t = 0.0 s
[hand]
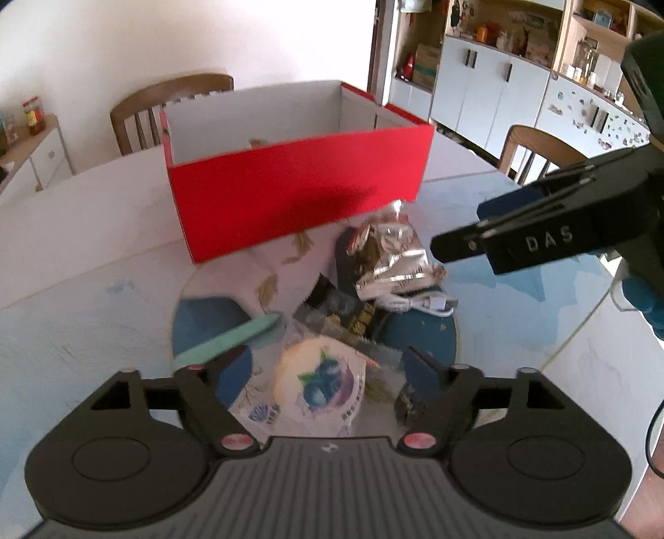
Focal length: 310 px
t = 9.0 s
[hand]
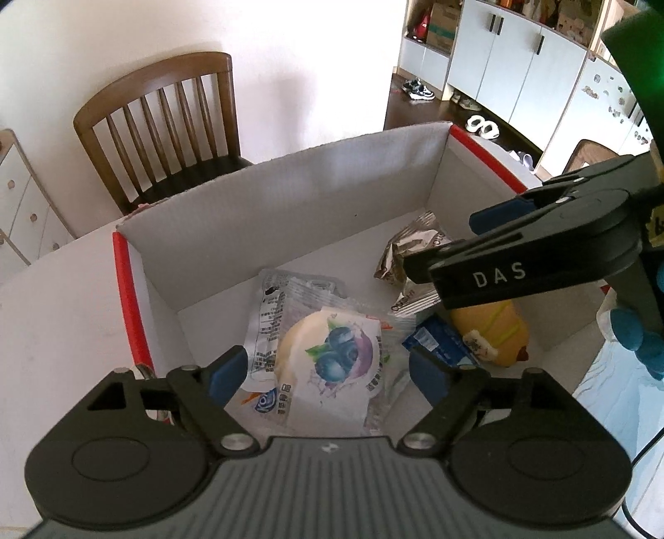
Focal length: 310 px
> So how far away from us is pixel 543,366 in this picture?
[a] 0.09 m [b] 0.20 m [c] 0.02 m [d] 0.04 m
b
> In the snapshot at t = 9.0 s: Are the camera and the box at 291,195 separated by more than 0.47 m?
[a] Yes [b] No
b
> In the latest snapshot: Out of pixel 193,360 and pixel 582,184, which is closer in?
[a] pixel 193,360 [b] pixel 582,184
b
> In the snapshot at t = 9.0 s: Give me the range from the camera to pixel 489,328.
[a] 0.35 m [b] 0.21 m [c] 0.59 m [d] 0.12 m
b
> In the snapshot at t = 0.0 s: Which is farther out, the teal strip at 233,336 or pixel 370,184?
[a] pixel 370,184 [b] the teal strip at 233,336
a
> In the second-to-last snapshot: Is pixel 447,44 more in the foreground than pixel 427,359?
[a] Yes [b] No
b
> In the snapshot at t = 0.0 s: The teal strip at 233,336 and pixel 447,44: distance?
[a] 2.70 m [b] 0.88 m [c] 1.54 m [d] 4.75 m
a
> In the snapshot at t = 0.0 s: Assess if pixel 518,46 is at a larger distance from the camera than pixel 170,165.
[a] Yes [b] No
a
